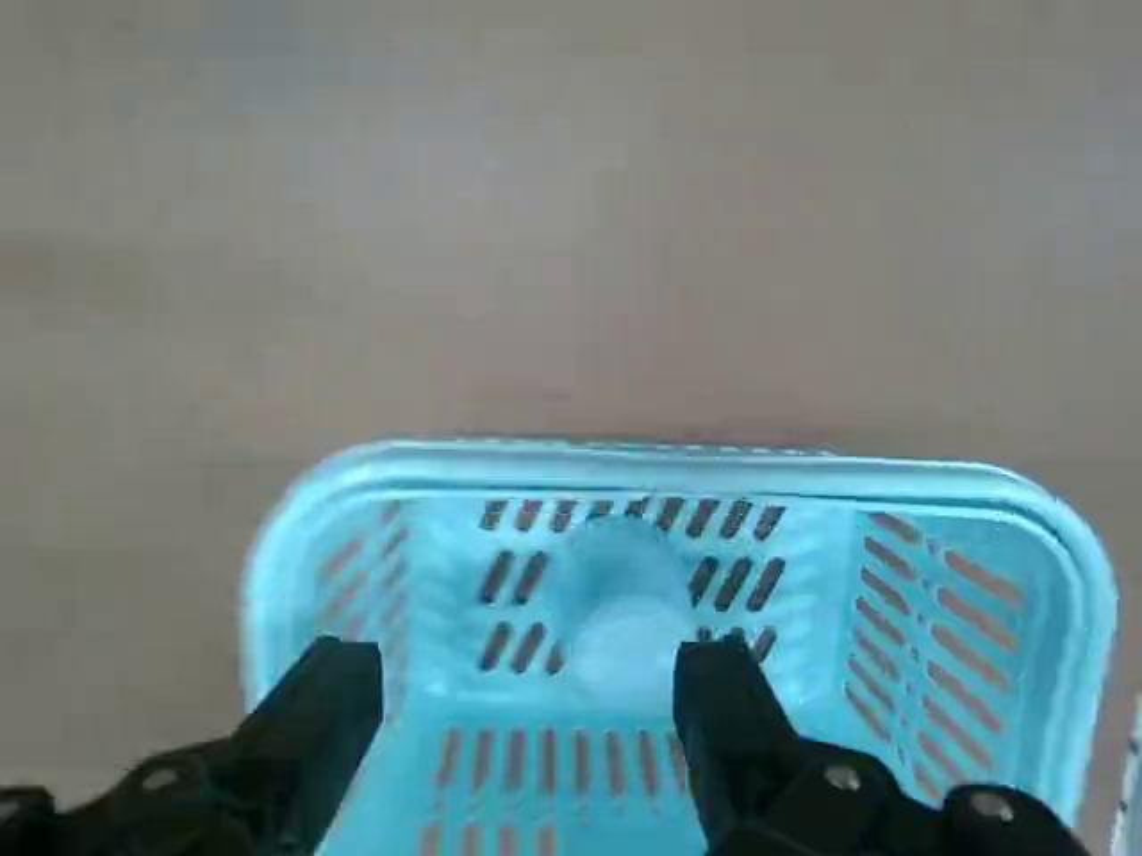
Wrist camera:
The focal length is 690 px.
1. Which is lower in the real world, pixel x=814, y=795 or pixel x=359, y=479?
pixel x=359, y=479
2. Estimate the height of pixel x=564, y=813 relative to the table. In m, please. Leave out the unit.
0.076
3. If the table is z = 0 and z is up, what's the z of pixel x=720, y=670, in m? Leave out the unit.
0.245
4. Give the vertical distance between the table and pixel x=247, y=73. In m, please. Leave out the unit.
0.000
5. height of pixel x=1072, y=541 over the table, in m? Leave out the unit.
0.158
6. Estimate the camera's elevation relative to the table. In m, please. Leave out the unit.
0.356
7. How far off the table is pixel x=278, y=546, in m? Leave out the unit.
0.156
